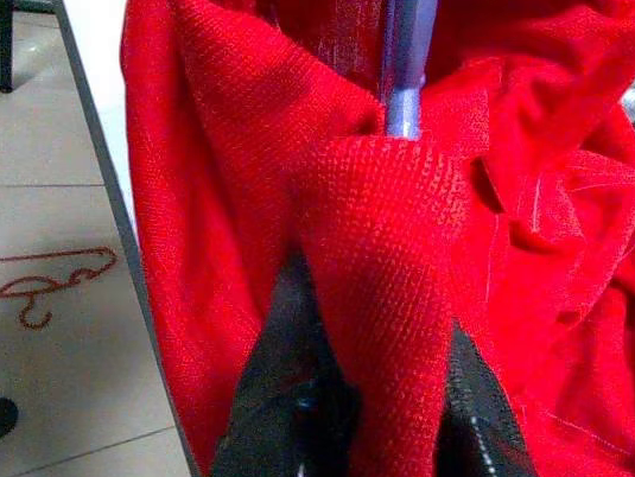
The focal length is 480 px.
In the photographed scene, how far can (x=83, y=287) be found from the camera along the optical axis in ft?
3.062

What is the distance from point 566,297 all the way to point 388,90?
12.1 cm

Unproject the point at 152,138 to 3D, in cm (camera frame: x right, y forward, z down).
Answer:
(-3.7, 10.7, -2.2)

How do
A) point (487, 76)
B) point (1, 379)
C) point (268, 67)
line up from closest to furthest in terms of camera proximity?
point (268, 67)
point (487, 76)
point (1, 379)

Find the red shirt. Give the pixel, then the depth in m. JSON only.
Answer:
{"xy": [383, 258], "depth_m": 0.053}

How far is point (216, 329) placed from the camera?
0.107m

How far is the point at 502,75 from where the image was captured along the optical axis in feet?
0.485

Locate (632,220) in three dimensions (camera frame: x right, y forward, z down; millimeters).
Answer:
(115, 175, -7)

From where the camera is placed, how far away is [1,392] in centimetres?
79.2

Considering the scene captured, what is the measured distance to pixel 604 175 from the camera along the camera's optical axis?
0.180m

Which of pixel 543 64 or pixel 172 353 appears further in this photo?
pixel 543 64

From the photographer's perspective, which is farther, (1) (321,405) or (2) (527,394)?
(2) (527,394)

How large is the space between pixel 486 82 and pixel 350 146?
4.13 inches

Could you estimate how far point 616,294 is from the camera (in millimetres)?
187

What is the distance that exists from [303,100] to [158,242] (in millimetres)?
49

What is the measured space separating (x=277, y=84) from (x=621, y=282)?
16.9 cm

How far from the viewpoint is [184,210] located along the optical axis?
11.0 centimetres

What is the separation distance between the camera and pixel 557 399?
166mm
